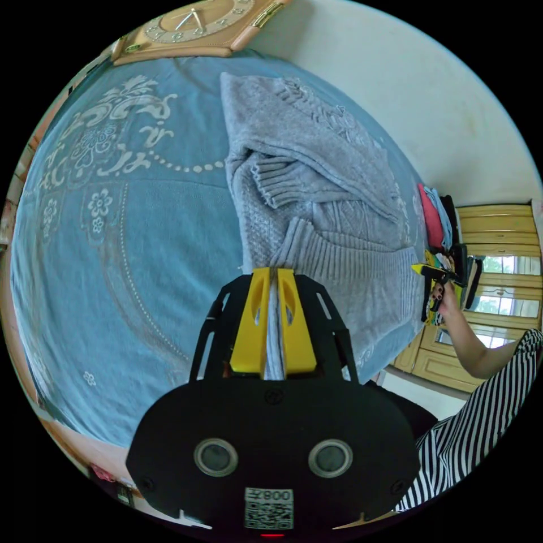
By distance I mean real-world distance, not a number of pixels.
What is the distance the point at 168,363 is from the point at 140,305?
3.52 inches

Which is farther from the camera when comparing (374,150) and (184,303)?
(374,150)

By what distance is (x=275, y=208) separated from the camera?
214mm

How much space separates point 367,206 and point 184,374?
514mm

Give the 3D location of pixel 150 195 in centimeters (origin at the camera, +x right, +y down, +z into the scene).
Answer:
(-16.4, -10.6, 15.5)

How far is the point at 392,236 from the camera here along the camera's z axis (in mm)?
418

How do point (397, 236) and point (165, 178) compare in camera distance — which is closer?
point (165, 178)

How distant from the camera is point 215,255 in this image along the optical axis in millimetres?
202

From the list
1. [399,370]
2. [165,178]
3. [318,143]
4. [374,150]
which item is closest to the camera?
[165,178]

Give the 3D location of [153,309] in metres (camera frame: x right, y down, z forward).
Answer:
(-0.155, 0.042, 0.166)

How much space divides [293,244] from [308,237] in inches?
1.60

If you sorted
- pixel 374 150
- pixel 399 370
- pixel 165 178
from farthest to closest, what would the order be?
1. pixel 399 370
2. pixel 374 150
3. pixel 165 178

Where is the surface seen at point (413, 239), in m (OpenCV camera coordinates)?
(0.667, -0.177, 0.571)

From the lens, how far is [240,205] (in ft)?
0.65

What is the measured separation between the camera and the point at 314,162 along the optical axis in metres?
0.22

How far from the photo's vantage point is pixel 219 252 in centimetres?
20.4

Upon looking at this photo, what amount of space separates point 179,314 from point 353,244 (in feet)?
1.10

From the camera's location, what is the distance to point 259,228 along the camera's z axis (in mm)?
209

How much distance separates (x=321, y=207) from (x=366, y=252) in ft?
0.51

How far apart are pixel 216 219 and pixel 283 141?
162mm

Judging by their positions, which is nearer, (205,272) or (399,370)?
(205,272)

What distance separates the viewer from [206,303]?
0.20m

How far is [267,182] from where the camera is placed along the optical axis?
20.1 centimetres
